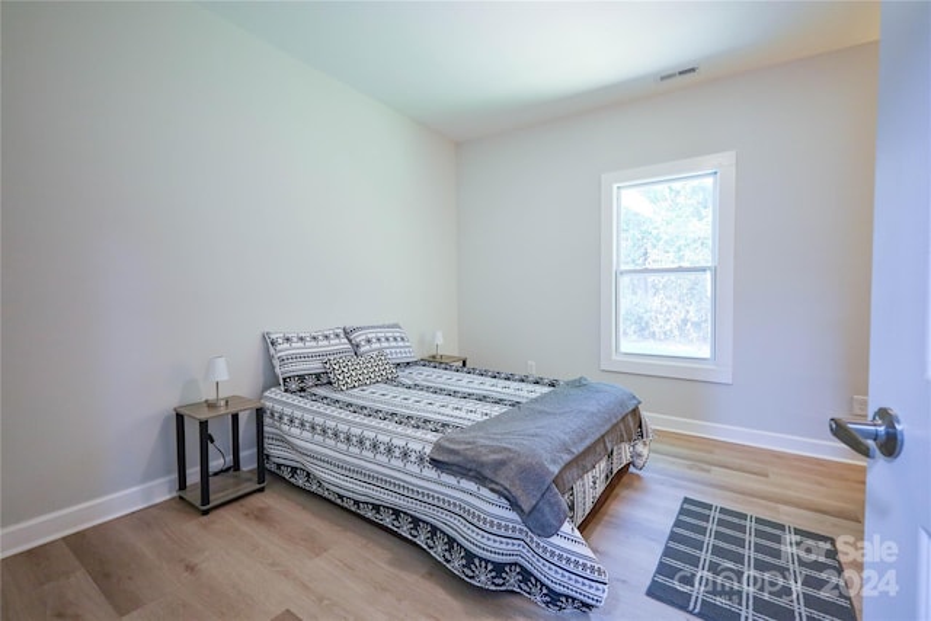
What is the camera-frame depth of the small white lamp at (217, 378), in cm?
229.1
